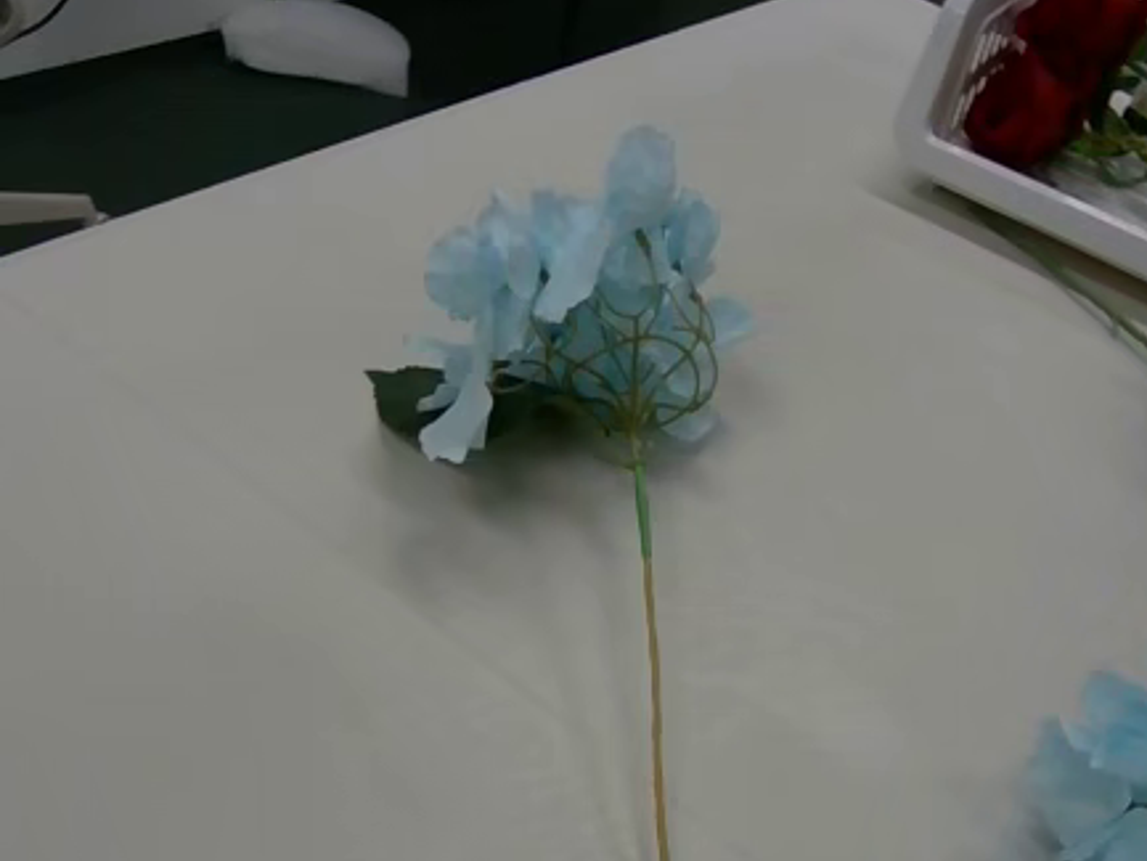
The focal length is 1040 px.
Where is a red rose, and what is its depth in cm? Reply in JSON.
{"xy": [1018, 112], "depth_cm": 68.3}
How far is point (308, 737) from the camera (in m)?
0.33
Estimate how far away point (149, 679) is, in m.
0.33
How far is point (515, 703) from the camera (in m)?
0.35
